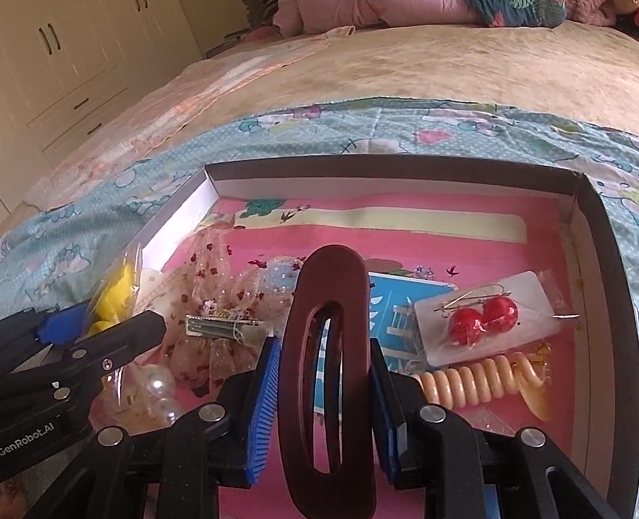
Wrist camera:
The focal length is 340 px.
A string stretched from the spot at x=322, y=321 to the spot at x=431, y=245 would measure 104 millimeters.
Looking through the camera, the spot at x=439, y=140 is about 288 millimeters away.
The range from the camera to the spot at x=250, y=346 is 149 millimeters.
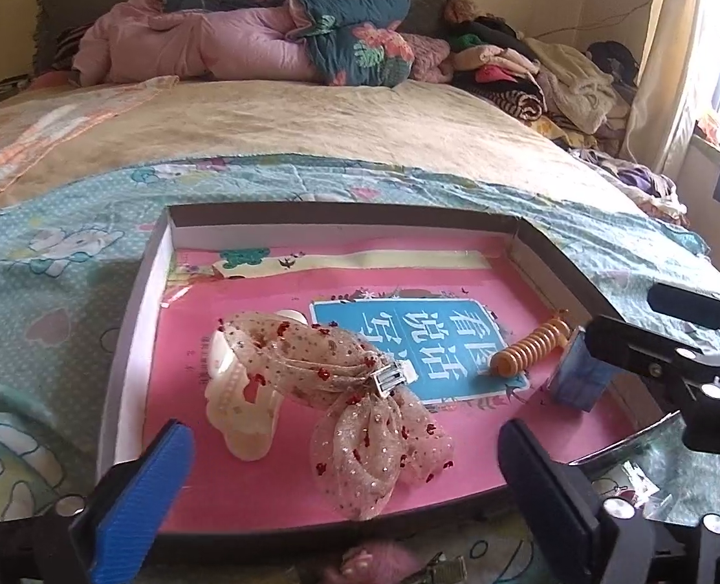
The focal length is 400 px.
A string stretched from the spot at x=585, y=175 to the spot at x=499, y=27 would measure 1380 millimeters.
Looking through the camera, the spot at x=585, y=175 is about 722 millimeters away.
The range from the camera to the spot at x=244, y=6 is 1183 millimeters.
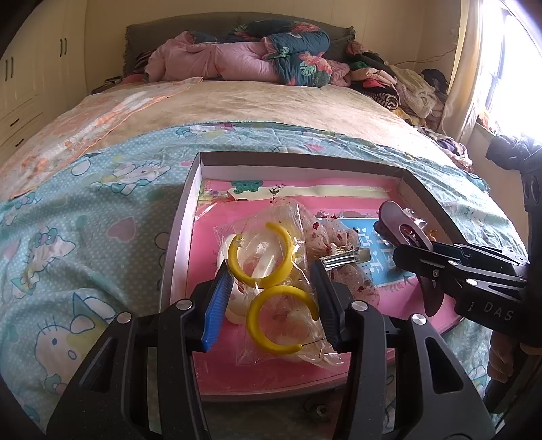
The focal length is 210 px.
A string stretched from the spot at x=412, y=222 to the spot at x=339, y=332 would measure 131 millimeters.
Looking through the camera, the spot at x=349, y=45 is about 1340 millimeters away.
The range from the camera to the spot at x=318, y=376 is 104 millimeters.
